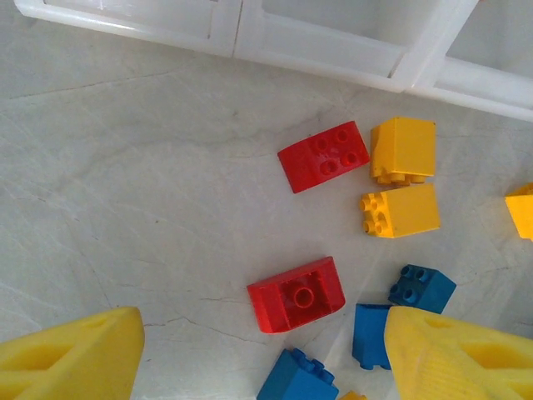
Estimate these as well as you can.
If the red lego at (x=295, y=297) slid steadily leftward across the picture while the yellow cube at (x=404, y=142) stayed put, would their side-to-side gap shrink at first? No.
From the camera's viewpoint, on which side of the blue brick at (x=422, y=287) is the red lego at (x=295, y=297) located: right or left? Left.
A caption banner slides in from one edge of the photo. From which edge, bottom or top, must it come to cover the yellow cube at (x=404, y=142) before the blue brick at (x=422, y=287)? Top.
